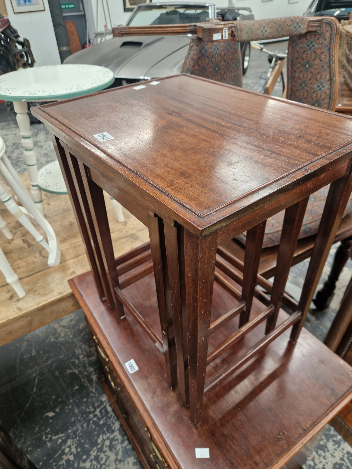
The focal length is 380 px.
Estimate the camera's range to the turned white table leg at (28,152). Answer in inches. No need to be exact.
Estimated at 72 in.
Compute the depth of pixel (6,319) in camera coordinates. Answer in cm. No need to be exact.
The depth is 148 cm.
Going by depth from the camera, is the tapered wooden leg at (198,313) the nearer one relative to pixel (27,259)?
yes
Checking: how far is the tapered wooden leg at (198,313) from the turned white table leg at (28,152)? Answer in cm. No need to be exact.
The distance is about 137 cm.
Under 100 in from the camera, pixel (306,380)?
yes
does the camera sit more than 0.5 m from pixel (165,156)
yes
